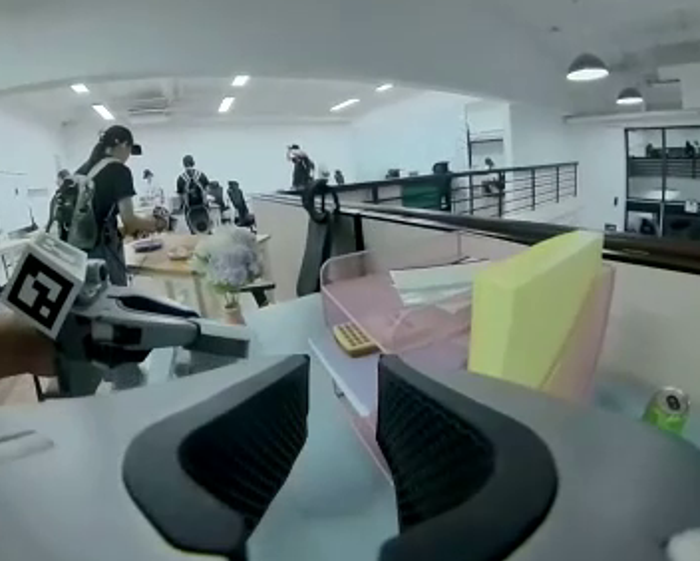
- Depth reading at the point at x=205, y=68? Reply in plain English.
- Approximately 2.00 m.
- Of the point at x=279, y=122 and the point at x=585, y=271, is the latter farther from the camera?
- No.
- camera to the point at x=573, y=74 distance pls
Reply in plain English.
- 2.57 m or so.
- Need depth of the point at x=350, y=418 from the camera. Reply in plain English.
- About 0.55 m from the camera.
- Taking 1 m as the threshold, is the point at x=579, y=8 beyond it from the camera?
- Yes.
